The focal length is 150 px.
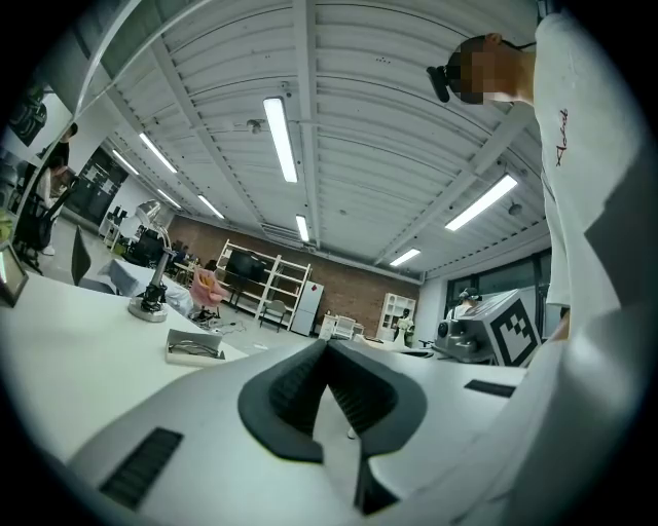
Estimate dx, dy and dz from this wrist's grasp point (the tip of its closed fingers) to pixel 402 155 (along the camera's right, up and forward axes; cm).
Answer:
(90.5, 135.0, 145.3)

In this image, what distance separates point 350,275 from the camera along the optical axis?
4.68 m

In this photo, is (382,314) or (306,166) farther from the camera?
(382,314)

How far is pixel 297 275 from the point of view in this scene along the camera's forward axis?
4542 mm

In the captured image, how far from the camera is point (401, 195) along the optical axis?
2.19m

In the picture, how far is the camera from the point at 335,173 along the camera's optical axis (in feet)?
7.15

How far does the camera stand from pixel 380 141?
1.48m

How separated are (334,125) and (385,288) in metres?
4.39

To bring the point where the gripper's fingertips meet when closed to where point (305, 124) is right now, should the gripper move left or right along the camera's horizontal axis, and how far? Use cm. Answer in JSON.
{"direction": "left", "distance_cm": 24.0}

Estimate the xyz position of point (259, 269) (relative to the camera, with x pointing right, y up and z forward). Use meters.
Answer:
(-2.021, -0.235, 4.400)

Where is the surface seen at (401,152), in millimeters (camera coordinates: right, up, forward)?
(885, 1310, 1524)

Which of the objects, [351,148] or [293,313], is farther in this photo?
[293,313]

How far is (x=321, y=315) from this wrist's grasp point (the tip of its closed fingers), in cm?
452.2

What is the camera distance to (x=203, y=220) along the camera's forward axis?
463.8 cm

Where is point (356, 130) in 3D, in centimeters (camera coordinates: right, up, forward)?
(29.2, 133.1, 128.3)

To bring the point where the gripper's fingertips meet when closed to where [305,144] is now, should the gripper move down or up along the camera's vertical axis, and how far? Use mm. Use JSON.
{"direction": "up", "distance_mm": 1478}

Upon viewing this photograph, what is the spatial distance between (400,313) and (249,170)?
5.42 meters

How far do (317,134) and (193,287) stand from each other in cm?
329.8

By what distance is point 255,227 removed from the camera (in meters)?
4.80

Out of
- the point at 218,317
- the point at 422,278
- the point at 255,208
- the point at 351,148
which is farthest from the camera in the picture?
the point at 422,278

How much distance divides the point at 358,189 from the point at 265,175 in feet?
5.79

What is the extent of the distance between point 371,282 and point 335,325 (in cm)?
170.9

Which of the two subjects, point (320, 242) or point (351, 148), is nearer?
point (351, 148)

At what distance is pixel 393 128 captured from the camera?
1.30 m

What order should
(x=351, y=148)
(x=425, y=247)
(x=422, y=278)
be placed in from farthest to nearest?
(x=422, y=278) → (x=425, y=247) → (x=351, y=148)

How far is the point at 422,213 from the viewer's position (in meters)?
2.37

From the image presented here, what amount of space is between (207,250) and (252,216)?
2.17m
